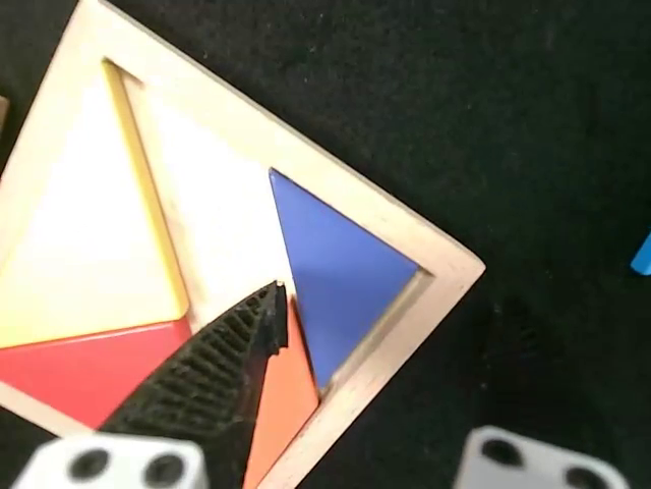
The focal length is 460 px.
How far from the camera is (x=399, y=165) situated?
0.421 ft

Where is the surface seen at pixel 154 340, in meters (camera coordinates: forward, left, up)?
(0.139, 0.049, -0.031)

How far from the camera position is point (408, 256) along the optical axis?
131 millimetres

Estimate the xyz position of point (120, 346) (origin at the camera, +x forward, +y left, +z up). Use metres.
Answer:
(0.139, 0.060, -0.033)

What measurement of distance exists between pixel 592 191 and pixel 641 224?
0.060ft

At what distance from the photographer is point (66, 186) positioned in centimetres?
12.6

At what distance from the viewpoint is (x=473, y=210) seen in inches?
5.19

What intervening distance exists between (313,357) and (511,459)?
0.078m

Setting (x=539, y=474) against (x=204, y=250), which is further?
(x=204, y=250)

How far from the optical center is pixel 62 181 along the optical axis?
0.125 meters

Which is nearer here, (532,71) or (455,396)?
(532,71)

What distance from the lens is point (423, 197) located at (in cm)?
13.1

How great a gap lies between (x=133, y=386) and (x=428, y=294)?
9.5 centimetres

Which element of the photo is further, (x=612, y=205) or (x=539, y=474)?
(x=612, y=205)

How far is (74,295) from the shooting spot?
13.5cm

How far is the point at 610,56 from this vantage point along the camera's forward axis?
0.118m

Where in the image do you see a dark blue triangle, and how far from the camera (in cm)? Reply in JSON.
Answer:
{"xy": [341, 264], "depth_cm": 13.5}
